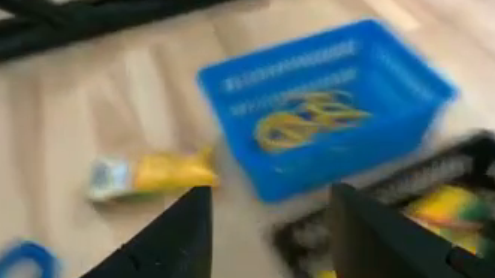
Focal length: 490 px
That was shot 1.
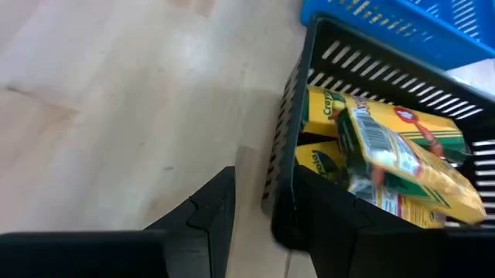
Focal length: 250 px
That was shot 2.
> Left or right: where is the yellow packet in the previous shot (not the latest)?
left
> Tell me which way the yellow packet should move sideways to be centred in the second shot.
left
